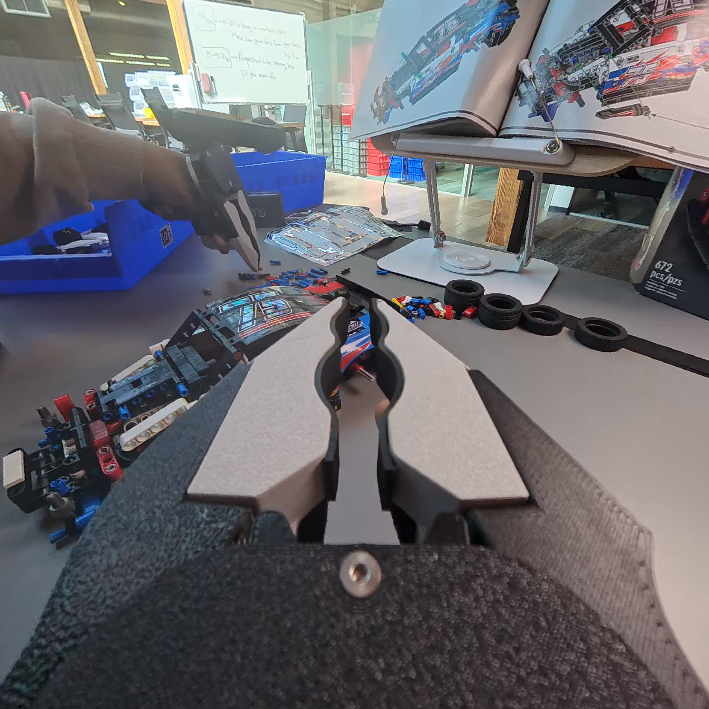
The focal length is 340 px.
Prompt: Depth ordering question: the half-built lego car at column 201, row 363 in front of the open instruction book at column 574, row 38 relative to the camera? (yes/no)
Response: yes

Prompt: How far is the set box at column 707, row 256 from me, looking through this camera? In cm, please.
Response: 34.5

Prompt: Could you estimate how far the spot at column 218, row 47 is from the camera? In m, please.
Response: 2.380

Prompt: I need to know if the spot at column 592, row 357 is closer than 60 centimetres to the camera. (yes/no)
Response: yes

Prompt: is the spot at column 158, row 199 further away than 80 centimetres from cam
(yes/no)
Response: no

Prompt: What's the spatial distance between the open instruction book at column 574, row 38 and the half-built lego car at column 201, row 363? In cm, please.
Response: 41.6

